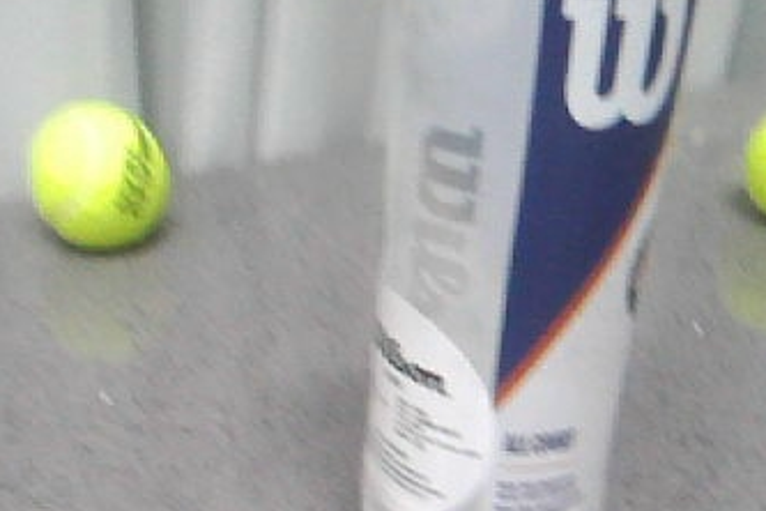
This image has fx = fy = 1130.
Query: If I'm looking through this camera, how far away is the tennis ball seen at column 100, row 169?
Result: I'd say 51.3 centimeters.
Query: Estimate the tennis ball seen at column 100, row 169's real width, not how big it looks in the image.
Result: I'd estimate 6.3 centimeters.
